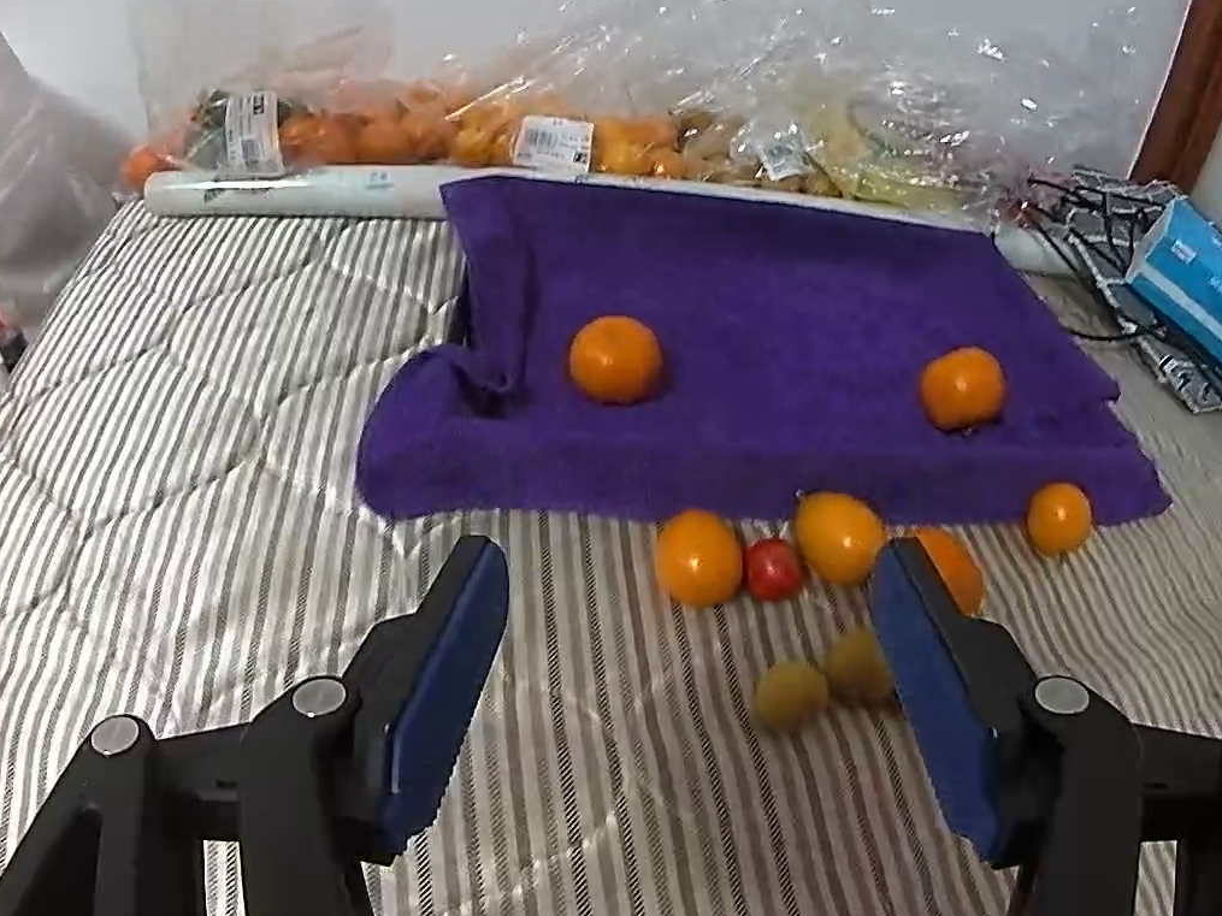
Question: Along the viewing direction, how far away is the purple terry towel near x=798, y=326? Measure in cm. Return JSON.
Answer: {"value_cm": 40.9}

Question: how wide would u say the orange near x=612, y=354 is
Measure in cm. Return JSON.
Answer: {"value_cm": 4.1}

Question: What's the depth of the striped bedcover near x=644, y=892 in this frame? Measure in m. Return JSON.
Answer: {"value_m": 0.182}

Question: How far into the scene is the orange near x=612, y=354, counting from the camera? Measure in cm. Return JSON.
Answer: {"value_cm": 32.5}

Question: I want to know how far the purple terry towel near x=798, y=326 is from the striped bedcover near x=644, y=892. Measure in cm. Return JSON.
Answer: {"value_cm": 29.9}

